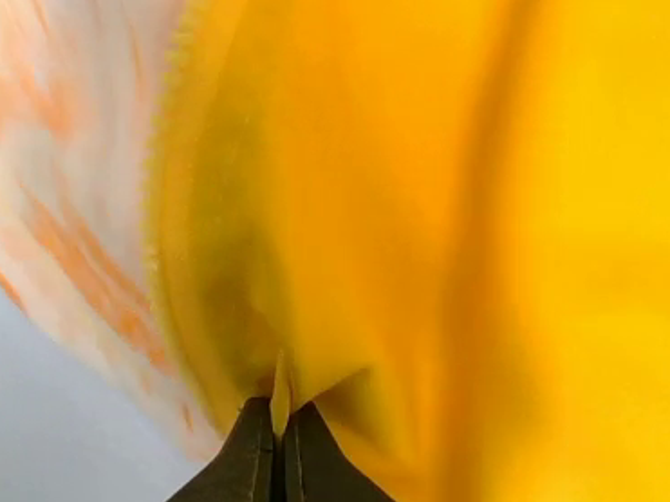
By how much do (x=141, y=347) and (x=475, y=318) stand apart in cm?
10.5

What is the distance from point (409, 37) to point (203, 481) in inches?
5.13

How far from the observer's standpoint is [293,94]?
18.4cm

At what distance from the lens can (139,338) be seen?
22.4 cm

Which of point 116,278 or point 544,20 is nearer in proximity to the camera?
point 544,20

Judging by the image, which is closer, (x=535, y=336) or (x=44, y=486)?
(x=535, y=336)

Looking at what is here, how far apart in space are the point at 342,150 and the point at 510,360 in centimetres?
7.3

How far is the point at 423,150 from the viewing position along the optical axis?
0.627 ft

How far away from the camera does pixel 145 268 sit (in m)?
0.213

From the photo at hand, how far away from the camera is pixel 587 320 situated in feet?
0.645

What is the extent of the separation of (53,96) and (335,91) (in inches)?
3.59

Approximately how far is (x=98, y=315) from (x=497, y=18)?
0.146 metres

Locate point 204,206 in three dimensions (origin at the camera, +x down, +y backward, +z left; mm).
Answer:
(-11, -183, 34)

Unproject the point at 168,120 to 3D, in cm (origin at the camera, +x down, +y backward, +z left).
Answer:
(-3.6, -19.6, 4.6)

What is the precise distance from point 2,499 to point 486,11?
0.725ft

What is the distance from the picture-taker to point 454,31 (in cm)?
18.6

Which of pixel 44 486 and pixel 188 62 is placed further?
pixel 44 486

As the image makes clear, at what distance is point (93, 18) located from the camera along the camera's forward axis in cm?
21.1

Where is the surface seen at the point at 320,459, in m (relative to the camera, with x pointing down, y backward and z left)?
(0.031, -0.105, 0.002)

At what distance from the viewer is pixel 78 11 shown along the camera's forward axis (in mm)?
212

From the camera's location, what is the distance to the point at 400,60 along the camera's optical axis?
187 mm
